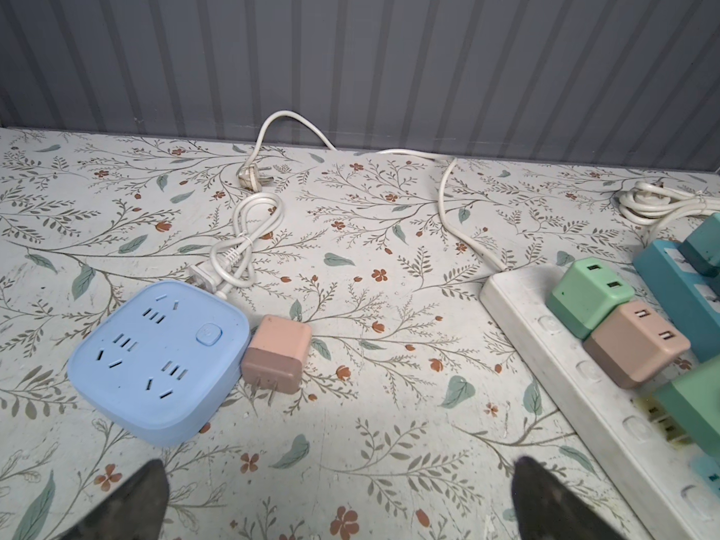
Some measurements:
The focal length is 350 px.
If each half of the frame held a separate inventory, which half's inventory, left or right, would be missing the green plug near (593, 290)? Left.
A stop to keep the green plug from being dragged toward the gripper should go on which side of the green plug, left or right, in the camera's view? Left.
